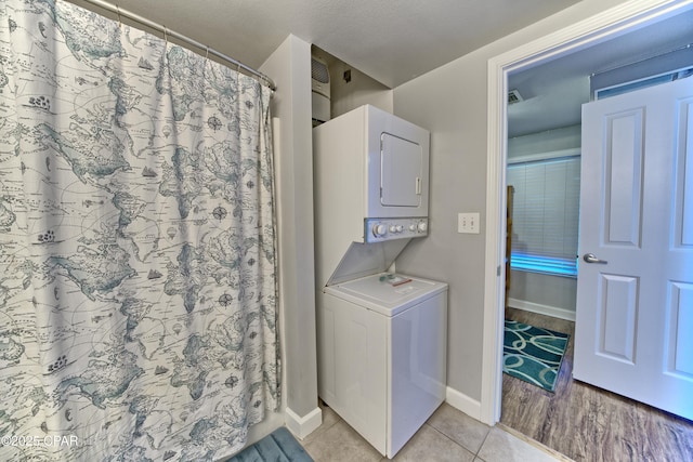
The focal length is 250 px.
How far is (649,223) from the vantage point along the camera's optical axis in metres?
1.62

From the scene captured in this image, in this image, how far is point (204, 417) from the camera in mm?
1256

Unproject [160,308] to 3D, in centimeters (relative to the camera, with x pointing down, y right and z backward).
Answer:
(35, -84, -113)

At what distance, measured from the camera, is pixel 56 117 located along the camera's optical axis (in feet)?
2.95

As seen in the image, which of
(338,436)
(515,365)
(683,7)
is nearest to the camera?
(683,7)

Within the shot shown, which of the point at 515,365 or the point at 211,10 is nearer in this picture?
the point at 211,10

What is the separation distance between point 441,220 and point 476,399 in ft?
3.89

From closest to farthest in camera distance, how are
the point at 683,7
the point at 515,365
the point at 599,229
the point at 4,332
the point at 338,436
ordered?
the point at 4,332 → the point at 683,7 → the point at 338,436 → the point at 599,229 → the point at 515,365

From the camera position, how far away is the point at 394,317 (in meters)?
1.27

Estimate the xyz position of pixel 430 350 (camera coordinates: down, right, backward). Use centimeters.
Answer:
(74, 52, -155)

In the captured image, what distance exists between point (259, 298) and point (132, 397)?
2.13ft

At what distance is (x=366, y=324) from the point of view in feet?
4.48

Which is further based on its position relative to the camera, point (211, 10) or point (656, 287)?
point (656, 287)

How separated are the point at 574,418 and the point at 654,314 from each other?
0.85m

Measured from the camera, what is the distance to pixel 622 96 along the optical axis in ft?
5.57

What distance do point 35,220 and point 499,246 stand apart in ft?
6.90

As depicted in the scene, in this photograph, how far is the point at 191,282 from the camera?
120 cm

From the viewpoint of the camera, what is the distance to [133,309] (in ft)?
3.50

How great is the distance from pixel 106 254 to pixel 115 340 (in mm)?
352

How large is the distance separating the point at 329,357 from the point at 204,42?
2.13 meters

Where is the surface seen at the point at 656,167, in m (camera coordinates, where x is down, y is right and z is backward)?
(-0.40, 1.96, -1.58)

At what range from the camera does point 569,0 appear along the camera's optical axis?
1.18 metres
